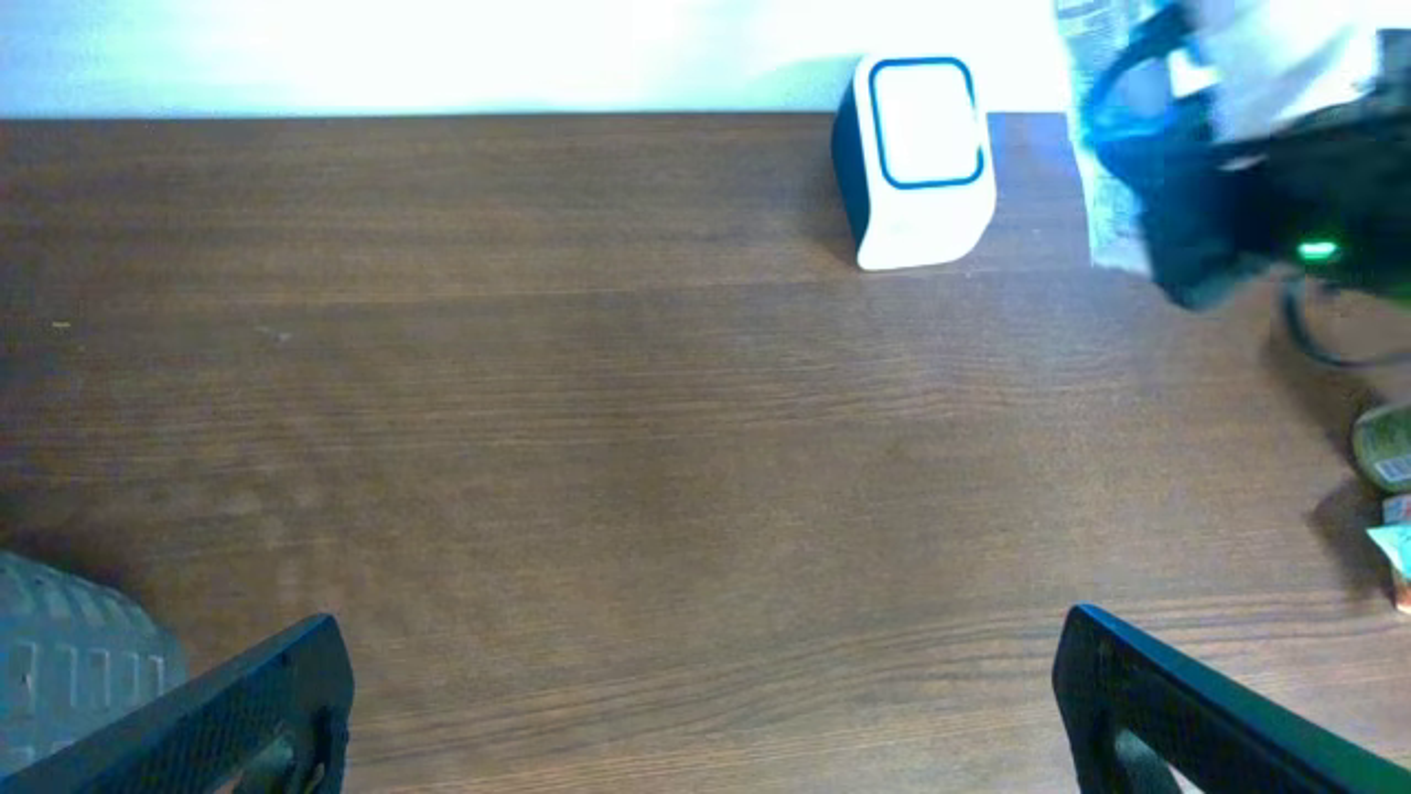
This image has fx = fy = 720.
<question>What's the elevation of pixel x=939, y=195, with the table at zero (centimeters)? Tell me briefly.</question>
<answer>It's 6.5 cm up.</answer>
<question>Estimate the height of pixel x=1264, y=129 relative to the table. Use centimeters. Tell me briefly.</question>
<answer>Its height is 24.8 cm.</answer>
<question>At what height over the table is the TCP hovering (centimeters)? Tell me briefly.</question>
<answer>The tips are 32.7 cm up.</answer>
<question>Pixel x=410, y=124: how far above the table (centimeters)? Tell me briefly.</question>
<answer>Its height is 0.0 cm.</answer>
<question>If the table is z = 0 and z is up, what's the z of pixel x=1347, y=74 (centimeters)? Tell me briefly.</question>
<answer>It's 26.6 cm up.</answer>
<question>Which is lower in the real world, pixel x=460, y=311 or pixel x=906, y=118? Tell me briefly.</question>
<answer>Pixel x=460, y=311 is lower.</answer>
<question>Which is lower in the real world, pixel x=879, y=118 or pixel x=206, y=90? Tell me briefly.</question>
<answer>Pixel x=206, y=90 is lower.</answer>
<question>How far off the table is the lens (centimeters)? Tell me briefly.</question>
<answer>The camera is at 42.7 cm.</answer>
